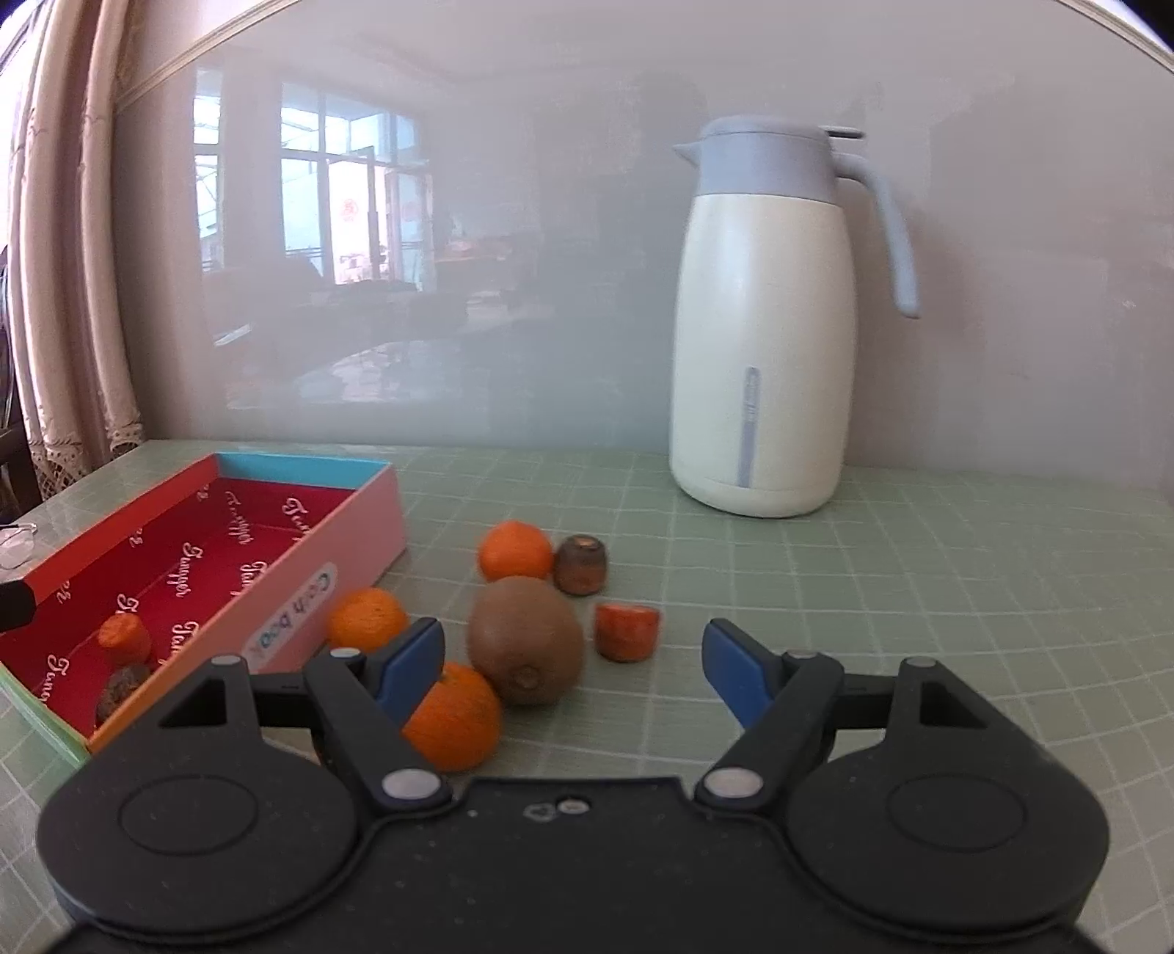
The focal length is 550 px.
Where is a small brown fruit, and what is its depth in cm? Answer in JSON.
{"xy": [582, 563], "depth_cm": 27.6}
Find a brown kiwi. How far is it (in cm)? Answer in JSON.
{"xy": [525, 639], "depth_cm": 19.7}
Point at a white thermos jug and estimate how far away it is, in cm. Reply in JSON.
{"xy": [767, 323], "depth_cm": 30.0}
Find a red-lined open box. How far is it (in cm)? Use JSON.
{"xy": [353, 536], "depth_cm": 26.8}
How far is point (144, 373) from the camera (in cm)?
59.9
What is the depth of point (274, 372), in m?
0.546
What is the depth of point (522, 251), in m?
0.439
